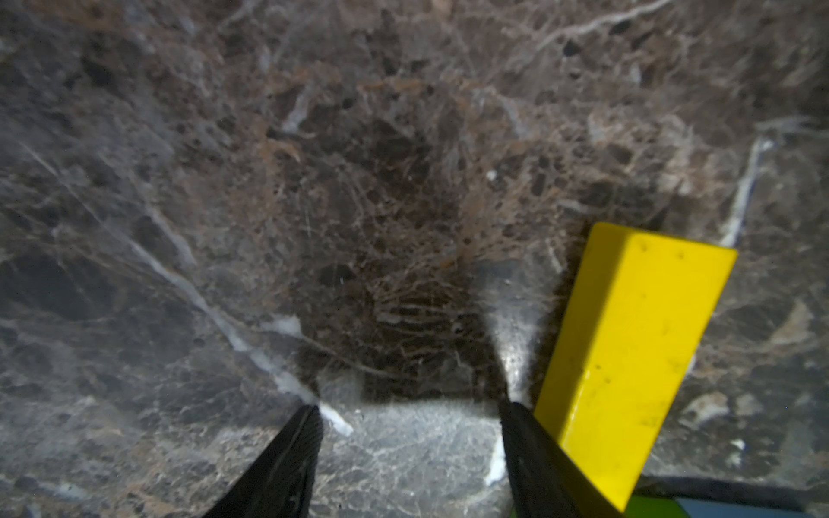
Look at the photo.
Query: Give me the in-plane correction for aiming the gripper at the long yellow block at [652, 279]. I need it in millimeters.
Result: right 60 millimeters; up 50 millimeters
